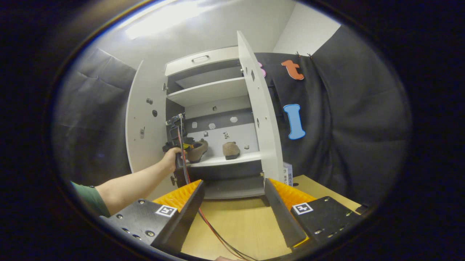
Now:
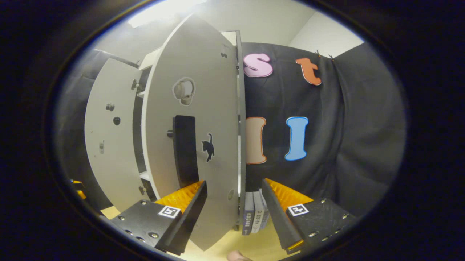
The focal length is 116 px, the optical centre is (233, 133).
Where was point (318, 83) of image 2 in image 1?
[301, 78]
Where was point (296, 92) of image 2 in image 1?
[286, 87]
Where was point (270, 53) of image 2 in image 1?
[261, 60]
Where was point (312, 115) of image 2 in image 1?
[302, 102]
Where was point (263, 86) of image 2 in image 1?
hidden
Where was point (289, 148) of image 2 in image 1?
[290, 129]
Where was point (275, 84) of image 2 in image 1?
[269, 83]
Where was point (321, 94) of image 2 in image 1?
[306, 85]
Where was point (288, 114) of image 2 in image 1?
[284, 104]
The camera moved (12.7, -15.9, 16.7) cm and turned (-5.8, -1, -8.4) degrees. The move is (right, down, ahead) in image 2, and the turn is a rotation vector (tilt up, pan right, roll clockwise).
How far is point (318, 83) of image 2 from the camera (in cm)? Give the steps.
Same point in image 1: (301, 78)
Lens distortion: too large to triangulate
Depth ≈ 60.4 cm
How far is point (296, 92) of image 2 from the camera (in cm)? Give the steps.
Same point in image 1: (286, 87)
Lens distortion: too large to triangulate
Depth ≈ 63.1 cm
